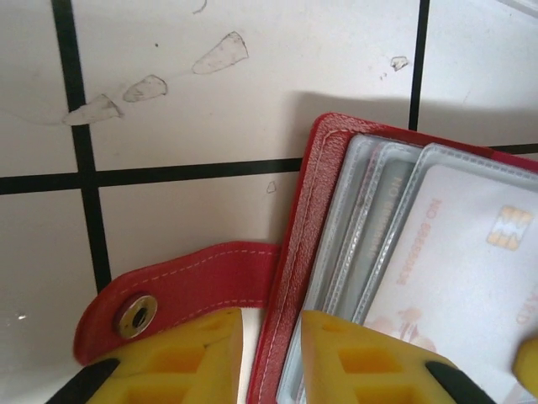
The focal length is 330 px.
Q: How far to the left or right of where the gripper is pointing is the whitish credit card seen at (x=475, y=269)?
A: I'd say 6.2 centimeters right.
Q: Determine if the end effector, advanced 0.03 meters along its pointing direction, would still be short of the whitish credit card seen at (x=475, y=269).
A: no
